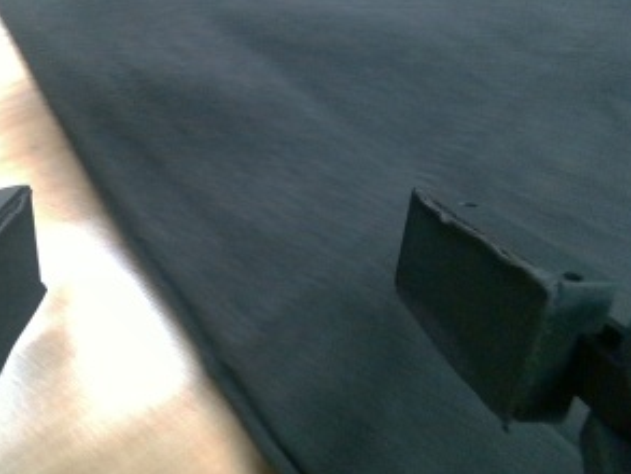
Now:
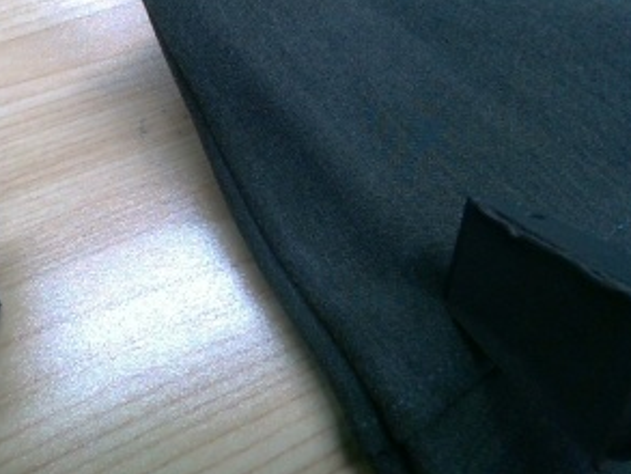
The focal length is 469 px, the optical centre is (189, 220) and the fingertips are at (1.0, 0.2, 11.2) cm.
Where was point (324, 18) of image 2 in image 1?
[172, 39]
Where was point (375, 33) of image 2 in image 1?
[219, 48]
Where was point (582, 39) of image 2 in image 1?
[378, 47]
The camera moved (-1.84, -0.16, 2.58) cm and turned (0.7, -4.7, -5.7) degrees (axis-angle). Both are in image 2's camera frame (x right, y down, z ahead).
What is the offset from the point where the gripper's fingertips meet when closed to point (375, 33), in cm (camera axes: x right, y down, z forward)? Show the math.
In image 1: (219, 48)
Lens distortion: small
Corrected for the turn = (219, 48) rotated by (-0.7, 4.7, 5.7) degrees = (274, 59)
Shift in x = 274 − 375 = -101 px
Pixels from centre = 274 − 189 = 85 px
Depth = (focal length × move right − pixels from centre × move ahead) ÷ shift = (469 × (-1.84) − 85 × 2.58) ÷ (-101) = (-862.96 − 219.3) ÷ (-101) = -1082.26 ÷ (-101) = 10.7 cm
Right of the camera = (x − centre x) × depth ÷ focal length = (375 − 189) × 10.7 ÷ 469 = 4.2 cm
Down from the camera = (y − centre y) × depth ÷ focal length = (33 − 220) × 10.7 ÷ 469 = -4.3 cm
From the fingertips = (right, down, depth) − fingertips = (4.2, -4.3, 10.7) − (1.0, 0.2, 11.2) = (3.2, -4.5, -0.5) cm
Is that point where the fingertips would close? no
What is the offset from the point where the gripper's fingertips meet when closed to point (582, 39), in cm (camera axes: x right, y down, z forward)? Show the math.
In image 1: (378, 47)
Lens distortion: small
Corrected for the turn = (378, 47) rotated by (-0.7, 4.7, 5.7) degrees = (440, 69)
Shift in x = 440 − 582 = -142 px
Pixels from centre = 440 − 189 = 251 px
Depth = (focal length × move right − pixels from centre × move ahead) ÷ shift = (469 × (-1.84) − 251 × 2.58) ÷ (-142) = (-862.96 − 647.58) ÷ (-142) = -1510.54 ÷ (-142) = 10.6 cm
Right of the camera = (x − centre x) × depth ÷ focal length = (582 − 189) × 10.6 ÷ 469 = 8.9 cm
Down from the camera = (y − centre y) × depth ÷ focal length = (39 − 220) × 10.6 ÷ 469 = -4.1 cm
From the fingertips = (right, down, depth) − fingertips = (8.9, -4.1, 10.6) − (1.0, 0.2, 11.2) = (7.9, -4.3, -0.6) cm
Is that point where the fingertips would close? no
